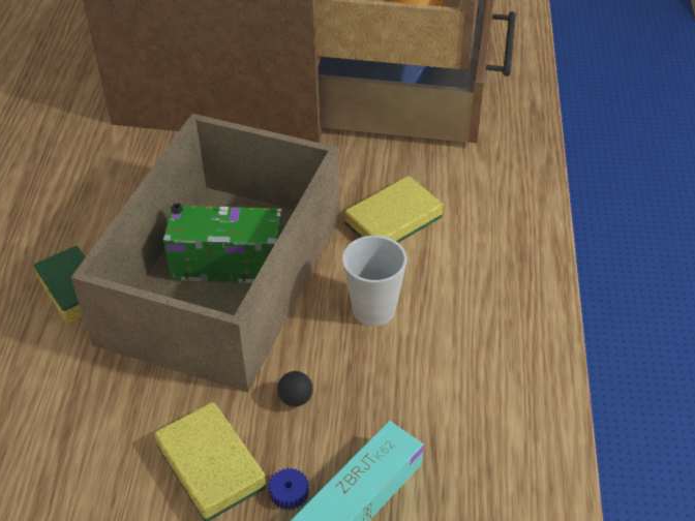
range to the cup at pixel <374, 265>:
1.20 m
sensor-to-ball at pixel <295, 389> distance:
1.10 m
Euclidean distance the spot at <172, 327> to the ball at pixel <295, 389>:
0.15 m
the box at pixel <220, 242> camera depth:
1.20 m
range to the spot at <91, 264>:
1.11 m
range to the spot at <147, 99>:
1.42 m
